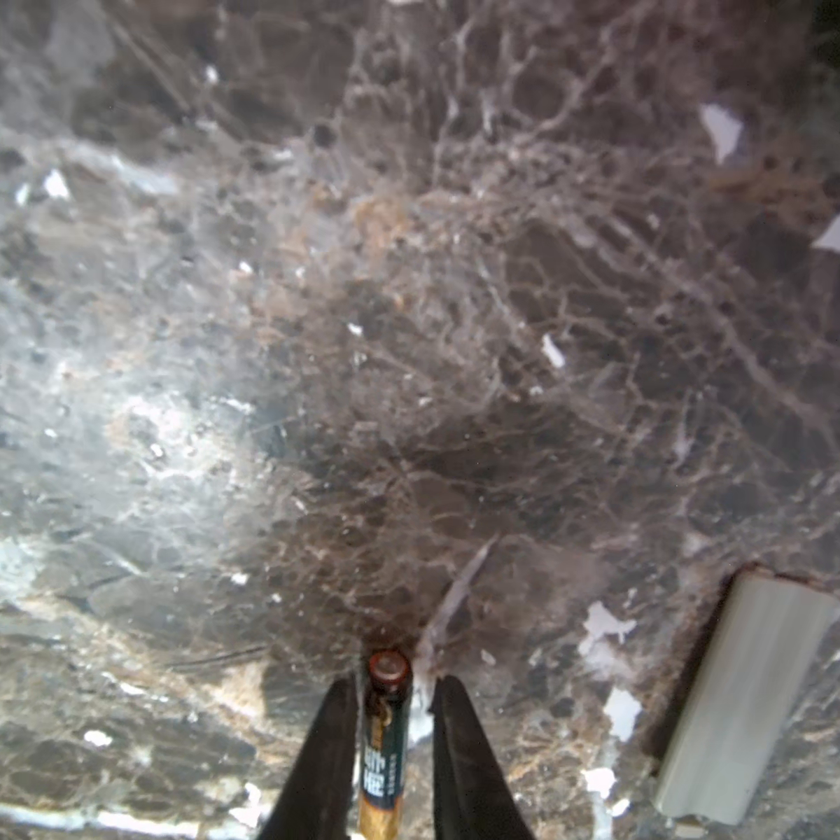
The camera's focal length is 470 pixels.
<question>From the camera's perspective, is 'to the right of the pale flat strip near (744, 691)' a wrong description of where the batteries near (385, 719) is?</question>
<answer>Yes.</answer>
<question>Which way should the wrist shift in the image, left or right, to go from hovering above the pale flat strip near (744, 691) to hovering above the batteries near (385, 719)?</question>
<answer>Left.</answer>
